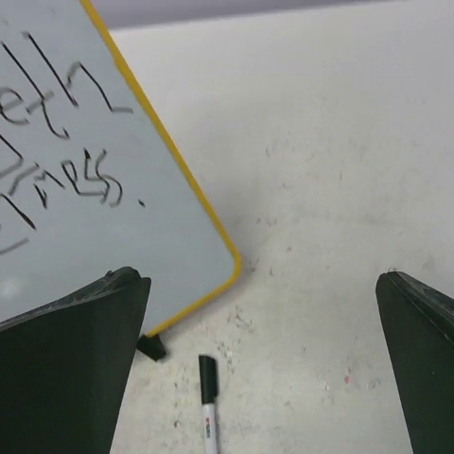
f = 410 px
| the small black marker cap side relative to gripper (left/right) | left |
| fingertip-to-whiteboard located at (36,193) distance (mm) | 222 |
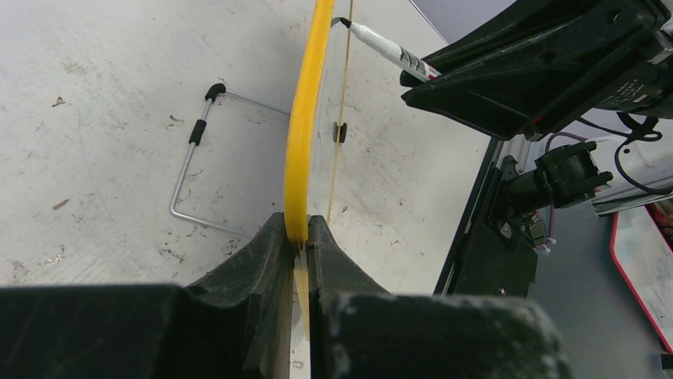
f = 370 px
| the marker side relative to gripper (left/right) | right |
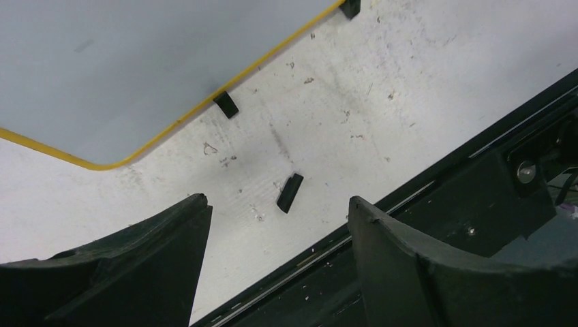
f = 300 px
| the whiteboard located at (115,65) side relative to gripper (left/right) | left |
